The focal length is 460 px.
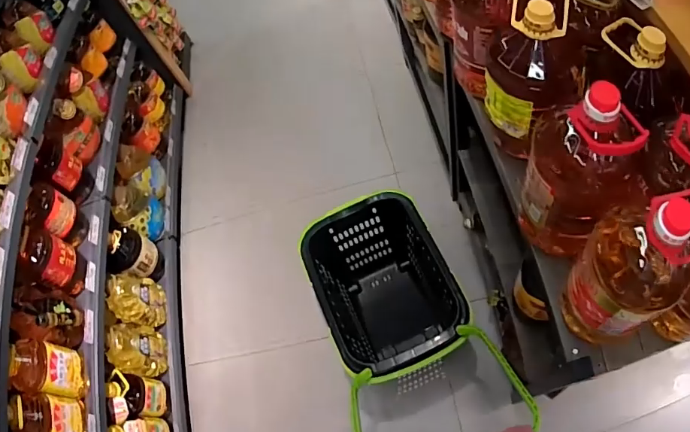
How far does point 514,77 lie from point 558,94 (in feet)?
0.256

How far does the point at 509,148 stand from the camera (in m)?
0.831

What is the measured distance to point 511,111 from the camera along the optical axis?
0.743 m

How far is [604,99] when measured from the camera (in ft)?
1.603

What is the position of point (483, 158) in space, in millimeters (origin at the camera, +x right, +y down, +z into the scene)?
(431, -183, 1390)

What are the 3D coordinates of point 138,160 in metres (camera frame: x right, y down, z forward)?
(-0.889, -0.241, 1.832)

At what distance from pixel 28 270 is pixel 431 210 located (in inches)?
58.46

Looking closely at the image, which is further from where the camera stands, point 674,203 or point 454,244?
point 454,244

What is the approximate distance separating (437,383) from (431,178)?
81.9 cm

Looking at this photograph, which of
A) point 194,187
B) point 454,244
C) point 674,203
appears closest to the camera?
point 674,203

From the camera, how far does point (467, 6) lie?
0.766 meters

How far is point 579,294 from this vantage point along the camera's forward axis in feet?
1.977

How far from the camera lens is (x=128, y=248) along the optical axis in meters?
1.642

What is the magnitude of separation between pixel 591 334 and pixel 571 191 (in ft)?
0.823

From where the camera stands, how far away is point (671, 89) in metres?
0.670

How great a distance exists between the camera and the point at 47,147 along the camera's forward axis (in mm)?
1357

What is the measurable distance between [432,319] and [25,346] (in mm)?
1356

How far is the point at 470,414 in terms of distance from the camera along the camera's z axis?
144.5 cm

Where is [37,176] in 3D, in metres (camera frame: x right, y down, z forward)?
(-1.043, -0.144, 1.308)

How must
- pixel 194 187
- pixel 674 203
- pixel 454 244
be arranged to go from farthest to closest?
pixel 194 187, pixel 454 244, pixel 674 203

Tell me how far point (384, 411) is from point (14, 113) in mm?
1576
